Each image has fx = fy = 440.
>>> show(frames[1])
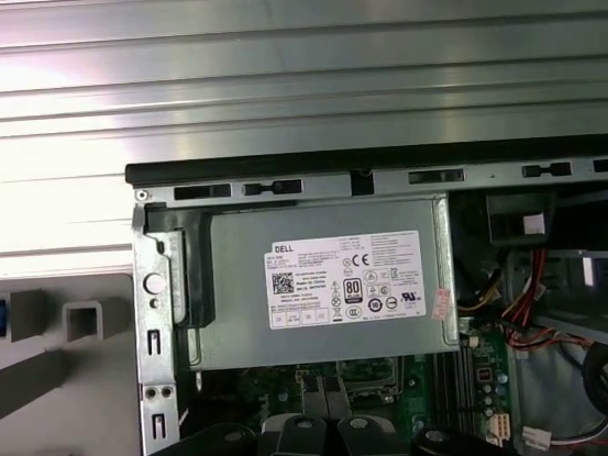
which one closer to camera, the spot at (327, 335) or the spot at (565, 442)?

the spot at (327, 335)

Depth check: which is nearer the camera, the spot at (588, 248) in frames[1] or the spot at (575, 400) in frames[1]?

the spot at (588, 248) in frames[1]

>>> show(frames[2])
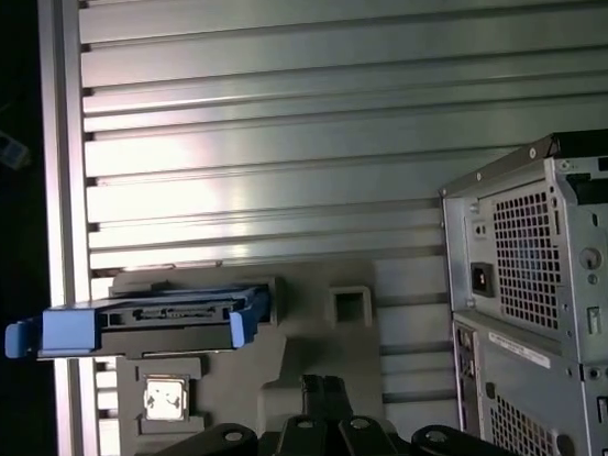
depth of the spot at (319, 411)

127 mm

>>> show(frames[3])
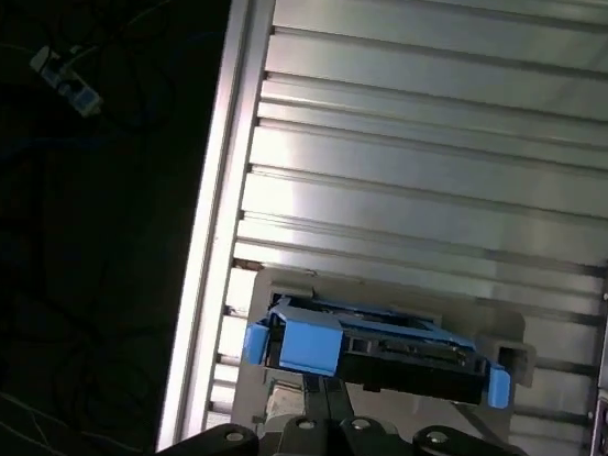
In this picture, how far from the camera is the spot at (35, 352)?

1184 mm

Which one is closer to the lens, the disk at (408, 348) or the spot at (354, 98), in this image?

the disk at (408, 348)

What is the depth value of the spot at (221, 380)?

355 mm

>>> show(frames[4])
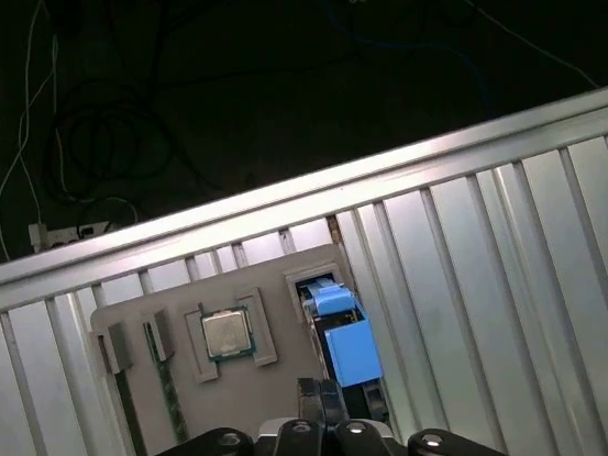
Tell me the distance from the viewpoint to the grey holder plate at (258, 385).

340 mm

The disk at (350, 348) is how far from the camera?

193 mm

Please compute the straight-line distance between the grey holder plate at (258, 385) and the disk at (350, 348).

172 mm

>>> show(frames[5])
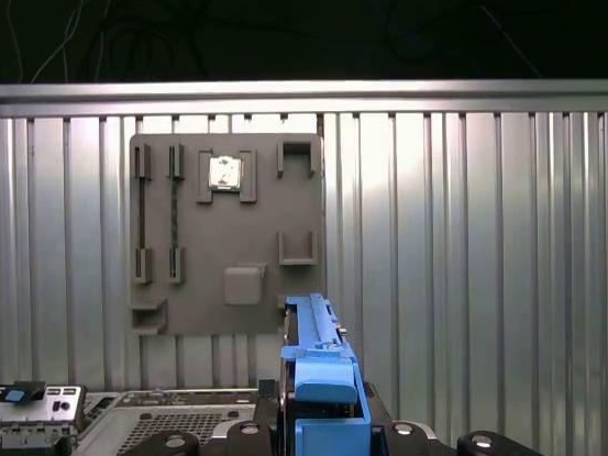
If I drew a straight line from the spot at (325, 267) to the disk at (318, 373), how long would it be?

361 mm

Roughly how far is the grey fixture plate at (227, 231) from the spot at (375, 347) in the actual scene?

209 mm

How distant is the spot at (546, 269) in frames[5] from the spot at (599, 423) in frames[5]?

187 mm

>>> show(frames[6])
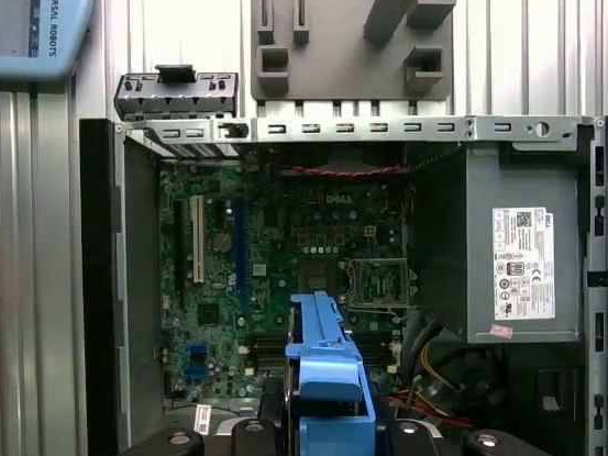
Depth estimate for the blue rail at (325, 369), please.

122 mm

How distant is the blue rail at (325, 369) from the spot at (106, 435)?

230 mm

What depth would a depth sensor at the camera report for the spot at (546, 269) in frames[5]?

498 mm

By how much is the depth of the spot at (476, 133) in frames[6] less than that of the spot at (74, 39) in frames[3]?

931 mm

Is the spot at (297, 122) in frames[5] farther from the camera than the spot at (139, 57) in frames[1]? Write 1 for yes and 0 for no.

1

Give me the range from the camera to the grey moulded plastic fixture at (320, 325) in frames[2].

356 mm

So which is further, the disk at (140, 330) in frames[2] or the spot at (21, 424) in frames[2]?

the spot at (21, 424) in frames[2]

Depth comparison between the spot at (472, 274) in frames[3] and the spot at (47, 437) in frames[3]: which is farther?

the spot at (47, 437) in frames[3]

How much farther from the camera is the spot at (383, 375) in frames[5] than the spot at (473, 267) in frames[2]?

153 mm

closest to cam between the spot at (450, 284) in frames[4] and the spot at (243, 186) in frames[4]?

the spot at (450, 284) in frames[4]

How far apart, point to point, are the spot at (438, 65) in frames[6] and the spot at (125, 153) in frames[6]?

301 mm

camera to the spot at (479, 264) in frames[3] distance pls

356 mm

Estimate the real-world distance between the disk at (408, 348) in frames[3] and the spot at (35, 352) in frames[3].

1300 mm

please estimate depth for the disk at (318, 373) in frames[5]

125 mm

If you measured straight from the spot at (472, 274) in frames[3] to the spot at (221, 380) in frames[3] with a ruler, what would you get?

224 mm

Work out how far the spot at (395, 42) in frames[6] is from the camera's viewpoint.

452 mm

